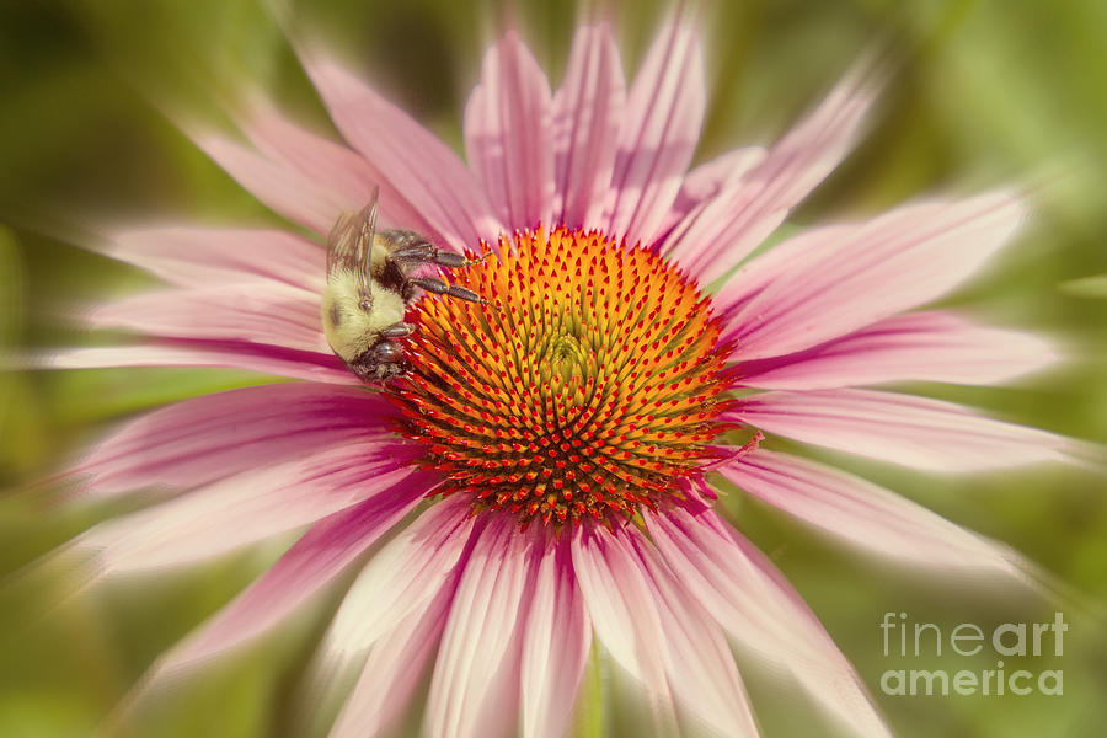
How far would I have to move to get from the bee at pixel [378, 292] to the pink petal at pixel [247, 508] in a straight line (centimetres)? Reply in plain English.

Approximately 2.1 cm.

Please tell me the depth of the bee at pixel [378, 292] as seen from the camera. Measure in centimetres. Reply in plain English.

Depth: 10.1 cm.

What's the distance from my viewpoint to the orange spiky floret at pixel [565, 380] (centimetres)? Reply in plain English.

Estimated at 10.4 cm.

